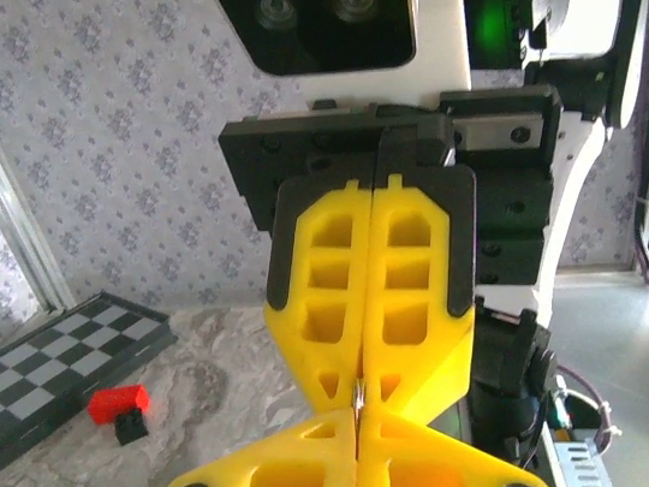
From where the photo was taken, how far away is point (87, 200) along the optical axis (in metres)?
0.826

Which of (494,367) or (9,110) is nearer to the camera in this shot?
(494,367)

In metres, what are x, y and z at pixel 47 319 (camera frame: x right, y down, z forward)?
(-0.507, 0.139, 0.879)

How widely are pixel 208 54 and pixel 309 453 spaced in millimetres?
700

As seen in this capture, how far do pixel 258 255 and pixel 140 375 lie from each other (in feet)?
0.897

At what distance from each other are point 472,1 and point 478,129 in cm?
11.2

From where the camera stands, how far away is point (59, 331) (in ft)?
2.329

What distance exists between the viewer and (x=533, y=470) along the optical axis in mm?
426

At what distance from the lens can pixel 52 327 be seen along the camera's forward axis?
720 millimetres

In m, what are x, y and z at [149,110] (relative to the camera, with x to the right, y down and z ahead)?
(-0.265, -0.202, 0.735)

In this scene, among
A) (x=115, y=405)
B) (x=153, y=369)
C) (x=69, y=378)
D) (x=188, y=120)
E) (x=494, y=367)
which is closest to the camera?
(x=494, y=367)

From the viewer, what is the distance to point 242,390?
595 millimetres

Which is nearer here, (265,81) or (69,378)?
(69,378)

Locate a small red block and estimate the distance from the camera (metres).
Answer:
[118,404], 0.568 metres

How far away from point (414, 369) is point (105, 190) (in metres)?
0.818

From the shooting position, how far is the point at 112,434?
561mm

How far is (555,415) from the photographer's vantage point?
1.595ft

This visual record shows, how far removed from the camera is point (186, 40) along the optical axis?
679 mm
